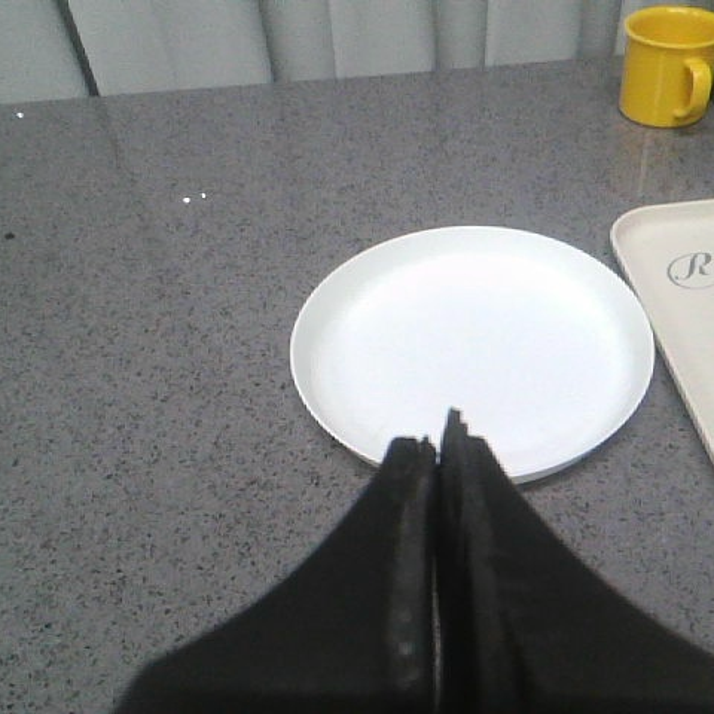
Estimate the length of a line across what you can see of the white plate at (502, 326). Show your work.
Actual span ≈ 18.4 cm
Opposite edges: (295, 326), (651, 373)
Span in pixels = √((651 - 295)² + (373 - 326)²) = 359 px
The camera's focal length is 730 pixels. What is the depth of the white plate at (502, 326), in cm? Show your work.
Distance from the camera = focal length · actual span / span in pixels = 730 · 18.4 / 359 = 37.4 cm
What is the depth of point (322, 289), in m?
0.411
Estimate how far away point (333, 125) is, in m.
0.597
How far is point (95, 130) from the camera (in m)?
0.606
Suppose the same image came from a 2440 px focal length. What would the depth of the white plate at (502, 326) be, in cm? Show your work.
Distance from the camera = focal length · actual span / span in pixels = 2440 · 18.4 / 359 = 125.1 cm
